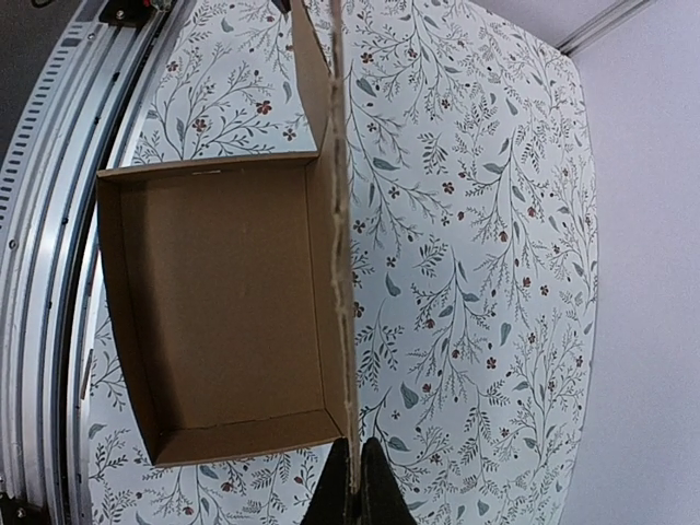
Report the depth value at point (x=430, y=152).
(a) 1781 mm
(b) 725 mm
(c) 462 mm
(d) 1136 mm
-> (c) 462 mm
Distance of point (x=79, y=349) from the lens?
(a) 159 mm
(b) 639 mm
(c) 319 mm
(d) 1280 mm
-> (c) 319 mm
What's the distance from my viewpoint to point (x=492, y=436)?
(a) 215 mm
(b) 104 mm
(c) 443 mm
-> (c) 443 mm
Which has the lower depth value, point (x=314, y=368) or point (x=591, y=199)?
(a) point (x=591, y=199)
(b) point (x=314, y=368)
-> (b) point (x=314, y=368)
How far away from the viewer does point (x=209, y=301) sit?
(a) 164 mm
(b) 330 mm
-> (b) 330 mm
